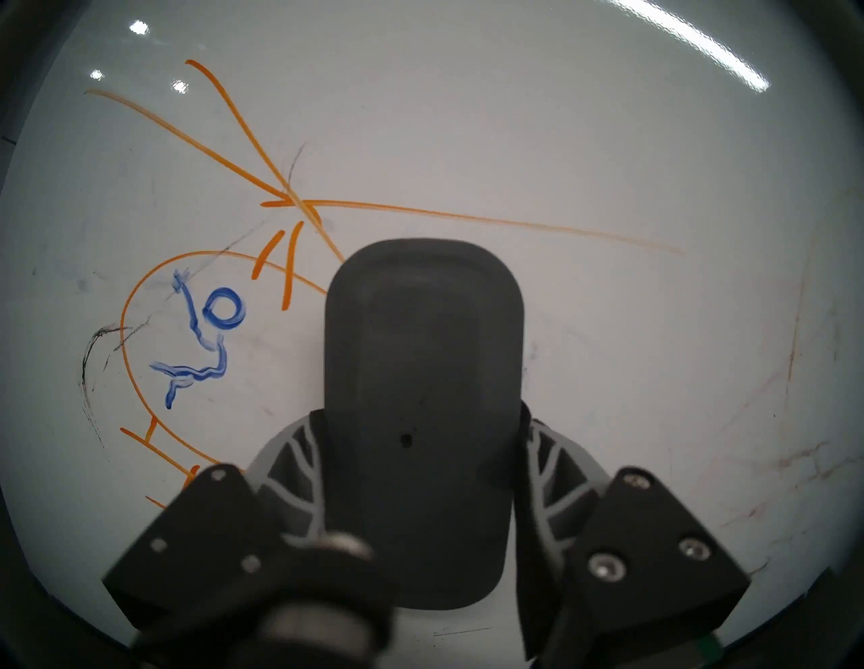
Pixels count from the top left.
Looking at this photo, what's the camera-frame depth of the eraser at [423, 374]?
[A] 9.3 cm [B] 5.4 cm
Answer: A
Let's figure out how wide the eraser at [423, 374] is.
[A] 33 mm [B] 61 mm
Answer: B
